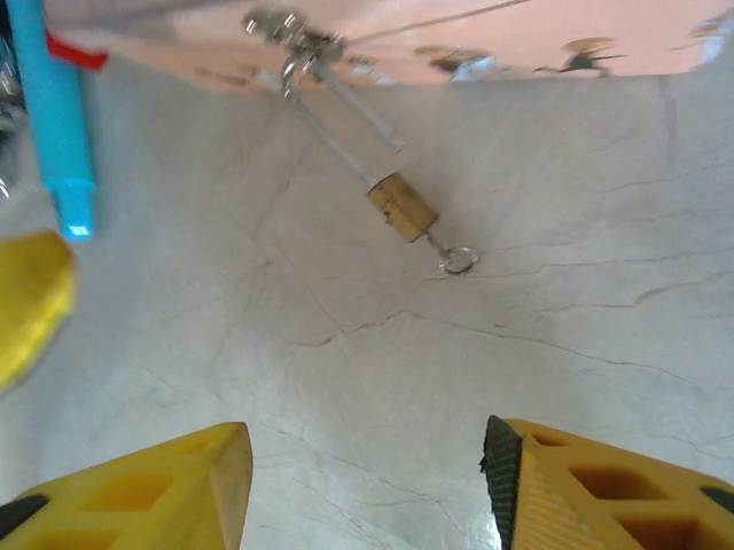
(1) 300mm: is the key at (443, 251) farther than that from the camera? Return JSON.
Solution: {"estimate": false}
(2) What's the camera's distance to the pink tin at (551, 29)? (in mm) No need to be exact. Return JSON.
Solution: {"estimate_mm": 126}
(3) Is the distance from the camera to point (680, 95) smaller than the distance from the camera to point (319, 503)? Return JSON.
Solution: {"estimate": true}
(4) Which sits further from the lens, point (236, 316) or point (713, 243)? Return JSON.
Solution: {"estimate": "point (236, 316)"}
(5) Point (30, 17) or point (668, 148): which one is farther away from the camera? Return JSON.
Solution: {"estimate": "point (30, 17)"}
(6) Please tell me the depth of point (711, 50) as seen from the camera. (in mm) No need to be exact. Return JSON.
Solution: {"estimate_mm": 137}
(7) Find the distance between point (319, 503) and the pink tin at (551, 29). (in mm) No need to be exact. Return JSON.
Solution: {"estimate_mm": 229}
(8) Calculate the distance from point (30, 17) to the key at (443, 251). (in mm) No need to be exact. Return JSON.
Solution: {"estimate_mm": 315}
